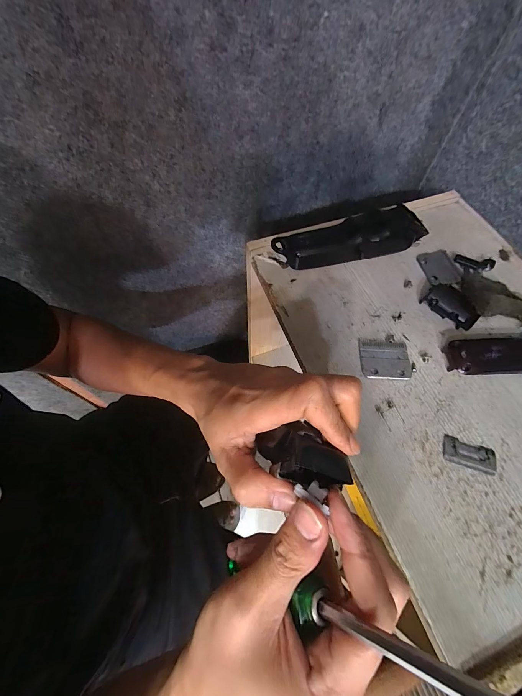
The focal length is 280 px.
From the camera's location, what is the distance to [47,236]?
373mm

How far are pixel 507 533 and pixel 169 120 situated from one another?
49.6 centimetres

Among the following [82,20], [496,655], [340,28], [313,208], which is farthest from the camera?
[313,208]

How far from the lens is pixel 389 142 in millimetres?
452

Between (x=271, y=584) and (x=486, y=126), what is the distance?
1.760 feet

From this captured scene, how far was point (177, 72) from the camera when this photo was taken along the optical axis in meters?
0.285

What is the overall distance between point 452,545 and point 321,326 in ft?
0.668

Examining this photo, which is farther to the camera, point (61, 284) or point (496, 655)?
point (61, 284)

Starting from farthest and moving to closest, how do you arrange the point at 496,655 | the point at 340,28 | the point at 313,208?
the point at 313,208 > the point at 340,28 > the point at 496,655

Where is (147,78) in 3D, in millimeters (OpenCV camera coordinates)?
(-112, -265, 280)

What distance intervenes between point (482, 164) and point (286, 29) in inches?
11.58

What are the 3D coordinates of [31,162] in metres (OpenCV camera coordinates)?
(-0.242, -0.196, 0.300)

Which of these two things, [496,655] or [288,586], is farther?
[496,655]

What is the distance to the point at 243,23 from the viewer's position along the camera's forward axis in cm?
27.2

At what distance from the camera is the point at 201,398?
0.749 ft

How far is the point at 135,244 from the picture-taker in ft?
1.411

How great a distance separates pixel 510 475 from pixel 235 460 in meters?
0.225

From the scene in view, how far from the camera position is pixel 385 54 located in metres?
0.341

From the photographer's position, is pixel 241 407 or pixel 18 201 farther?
pixel 18 201

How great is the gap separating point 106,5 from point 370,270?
1.088ft

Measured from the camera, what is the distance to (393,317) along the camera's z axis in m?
0.299

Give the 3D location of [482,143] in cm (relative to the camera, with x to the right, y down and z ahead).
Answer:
(29.0, -26.8, 37.2)

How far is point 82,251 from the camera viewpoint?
408 millimetres
